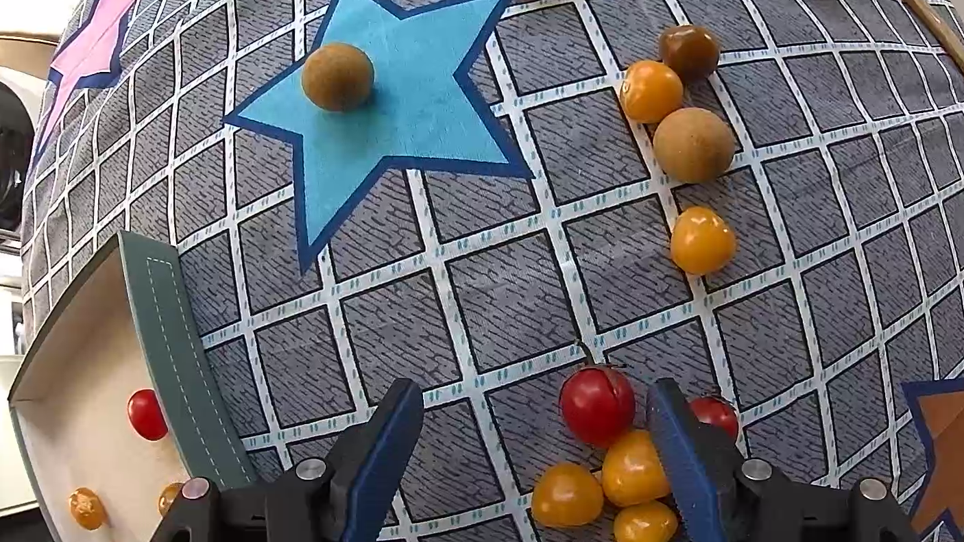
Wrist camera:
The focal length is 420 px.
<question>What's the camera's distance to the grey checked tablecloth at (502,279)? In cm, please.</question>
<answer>The grey checked tablecloth at (502,279) sits about 13.4 centimeters away.</answer>
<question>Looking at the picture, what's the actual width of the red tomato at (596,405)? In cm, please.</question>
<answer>2.3 centimeters</answer>
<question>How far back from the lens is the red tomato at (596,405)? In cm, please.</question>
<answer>11.5 centimeters, roughly.</answer>
